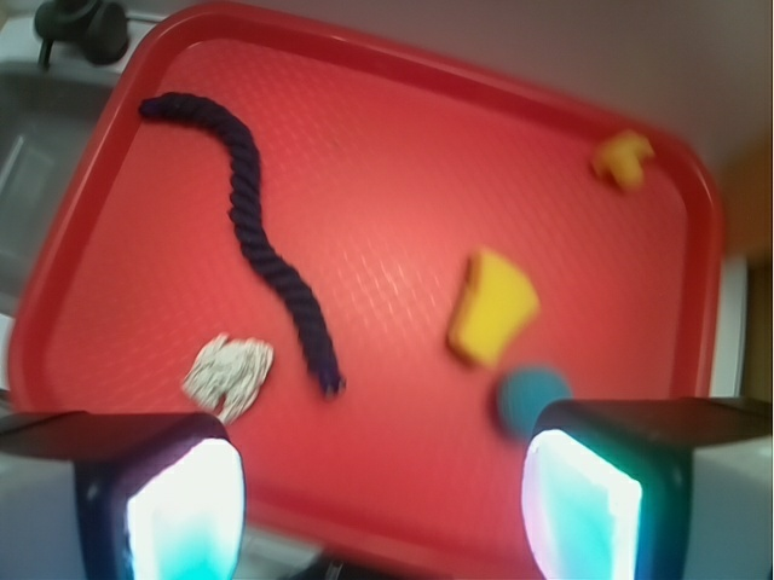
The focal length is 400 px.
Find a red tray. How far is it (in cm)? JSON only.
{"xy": [409, 157], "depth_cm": 27.2}
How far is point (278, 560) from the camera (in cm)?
22.4
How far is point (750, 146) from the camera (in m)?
0.255
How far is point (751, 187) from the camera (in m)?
0.254
